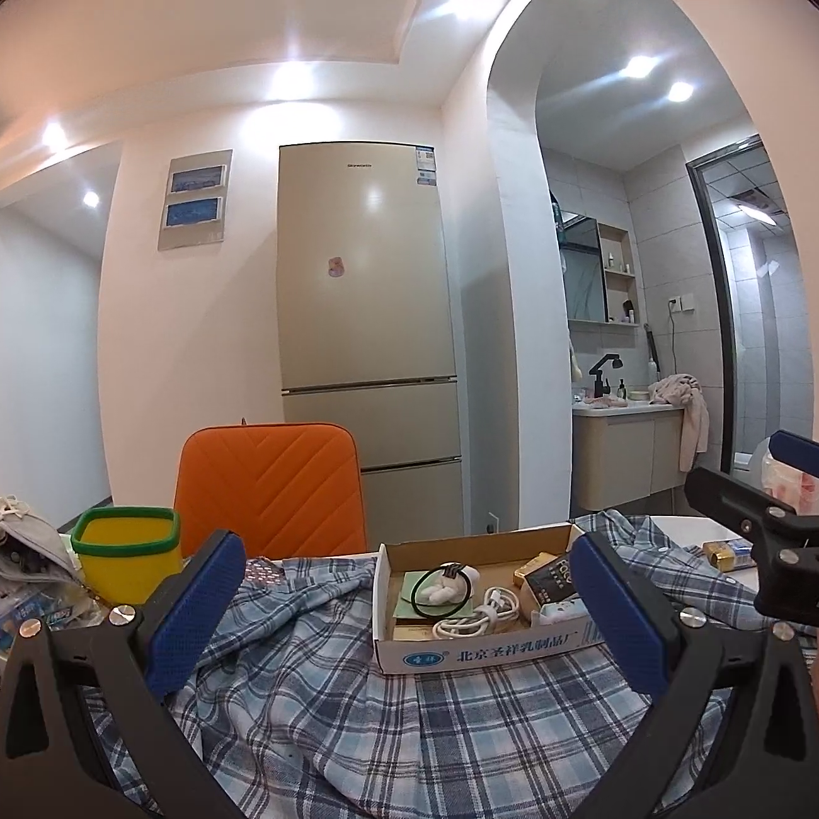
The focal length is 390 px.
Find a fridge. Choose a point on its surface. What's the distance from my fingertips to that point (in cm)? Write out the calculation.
Where the fingertips would meet: pixel (403, 521), depth: about 13.1 cm
Fridge: pixel (362, 277), depth: about 107.2 cm
Forward = object depth - fingertip depth = 107.2 - 13.1 = 94.1 cm
Right of the fingertips: about -12.2 cm
Down from the fingertips: about -45.1 cm
Total distance = sqrt(forward^2 + right^2 + down^2) = sqrt(94.1^2 + (-12.2)^2 + (-45.1)^2) = 105.1 cm
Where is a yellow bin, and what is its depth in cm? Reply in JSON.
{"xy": [128, 547], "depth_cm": 31.1}
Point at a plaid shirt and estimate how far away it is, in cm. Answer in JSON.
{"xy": [288, 709], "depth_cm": 20.5}
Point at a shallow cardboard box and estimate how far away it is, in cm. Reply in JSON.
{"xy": [506, 552], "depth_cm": 44.0}
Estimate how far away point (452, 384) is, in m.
1.158
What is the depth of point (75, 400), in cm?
233.8
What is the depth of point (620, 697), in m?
0.198
